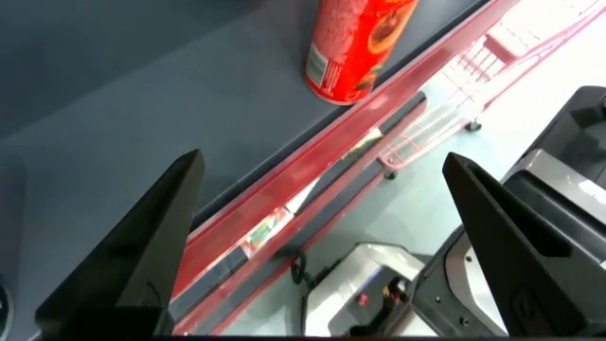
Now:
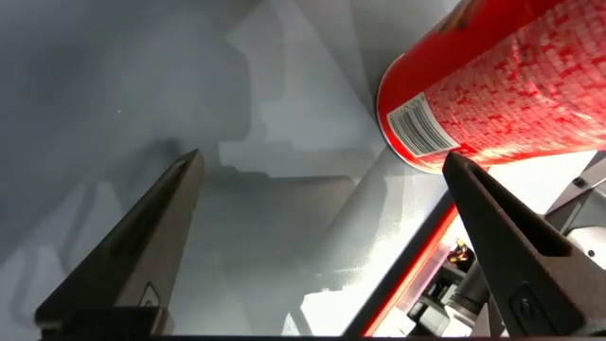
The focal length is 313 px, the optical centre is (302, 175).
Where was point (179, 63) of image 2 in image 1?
[220, 17]
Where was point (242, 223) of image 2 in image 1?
[235, 86]
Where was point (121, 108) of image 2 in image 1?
[186, 29]
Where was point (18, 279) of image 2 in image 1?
[113, 87]
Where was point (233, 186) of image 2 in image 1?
[234, 70]
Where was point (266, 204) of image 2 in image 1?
[250, 81]
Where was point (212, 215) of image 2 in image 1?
[220, 80]
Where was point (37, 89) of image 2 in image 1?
[149, 15]
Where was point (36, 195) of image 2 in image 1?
[134, 55]
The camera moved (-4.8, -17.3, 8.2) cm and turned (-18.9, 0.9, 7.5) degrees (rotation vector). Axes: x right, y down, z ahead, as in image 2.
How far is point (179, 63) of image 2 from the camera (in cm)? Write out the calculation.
In image 1: (220, 17)
Lens distortion: small
Corrected for the turn = (220, 17) rotated by (18.9, -0.9, -7.5) degrees = (158, -129)
Parallax in y = -129 − 63 = -192 px
Pixels from centre = -129 − 175 = -304 px
Depth = (focal length × move down − pixels from centre × move ahead) / parallax = (313 × (-17.3) − (-304) × 8.2) / (-192) = (-5414.9 − (-2492.8)) / (-192) = -2922.1 / (-192) = 15.2 cm
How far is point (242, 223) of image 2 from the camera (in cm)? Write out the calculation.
In image 1: (235, 86)
Lens distortion: small
Corrected for the turn = (235, 86) rotated by (18.9, -0.9, -7.5) degrees = (198, -30)
Parallax in y = -30 − 223 = -253 px
Pixels from centre = -30 − 175 = -205 px
Depth = (focal length × move down − pixels from centre × move ahead) / parallax = (313 × (-17.3) − (-205) × 8.2) / (-253) = (-5414.9 − (-1681)) / (-253) = -3733.9 / (-253) = 14.8 cm
